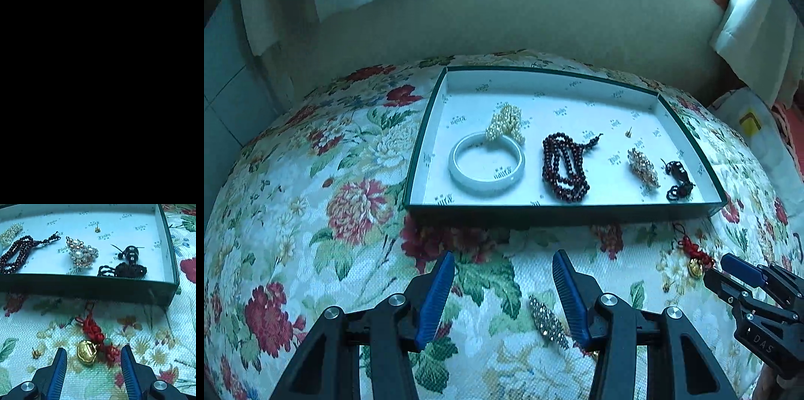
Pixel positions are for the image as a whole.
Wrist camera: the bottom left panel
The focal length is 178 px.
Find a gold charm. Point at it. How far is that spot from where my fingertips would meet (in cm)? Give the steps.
Where the fingertips would meet: at (95, 357), depth ≈ 12.9 cm
Gold charm: at (87, 351), depth ≈ 14.4 cm
Forward = object depth − fingertip depth = 14.4 − 12.9 = 1.5 cm
Right of the fingertips ≈ -0.7 cm
Down from the fingertips ≈ -0.1 cm
Straight-line distance = √(forward² + right² + down²) = √(1.5² + (-0.7)² + (-0.1)²) = 1.7 cm
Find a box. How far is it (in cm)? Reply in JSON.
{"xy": [60, 285], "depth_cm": 16.7}
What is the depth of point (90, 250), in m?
0.206
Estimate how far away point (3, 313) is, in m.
0.183
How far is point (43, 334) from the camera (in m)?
0.164
